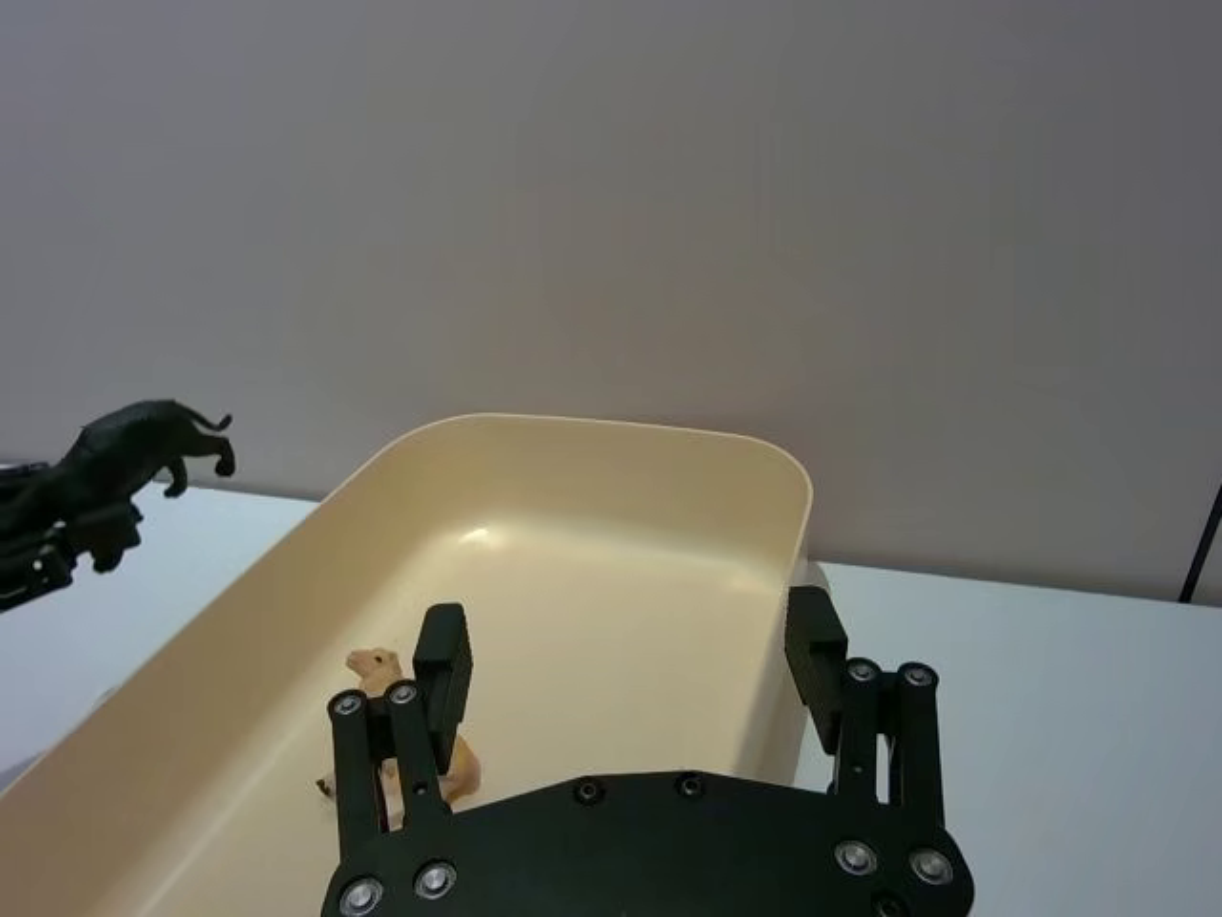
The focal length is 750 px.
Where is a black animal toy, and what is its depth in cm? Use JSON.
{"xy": [140, 451], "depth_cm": 32.5}
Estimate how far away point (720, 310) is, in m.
0.351
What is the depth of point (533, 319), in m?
0.392
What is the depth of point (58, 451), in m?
0.636
